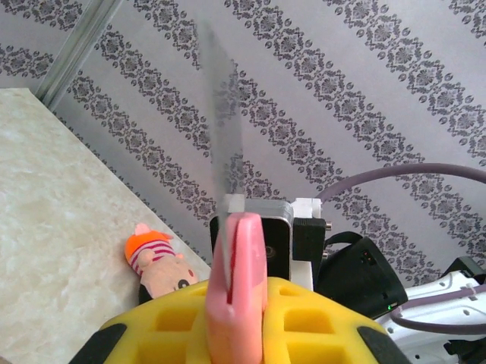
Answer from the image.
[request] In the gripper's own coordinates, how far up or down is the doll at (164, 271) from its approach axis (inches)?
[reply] The up/down offset of the doll at (164, 271) from the tool axis, in the end effector's frame, is 10.6 in down.
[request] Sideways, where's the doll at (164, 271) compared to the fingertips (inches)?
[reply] To be in line with the doll at (164, 271), the fingertips should slide 4.8 in left.
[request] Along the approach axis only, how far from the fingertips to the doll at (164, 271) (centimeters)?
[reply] Along the gripper's pointing direction, the doll at (164, 271) lies ahead of the fingertips by 30.5 cm.
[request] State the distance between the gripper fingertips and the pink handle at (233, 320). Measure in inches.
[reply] The gap from the gripper tips to the pink handle at (233, 320) is around 1.7 in.
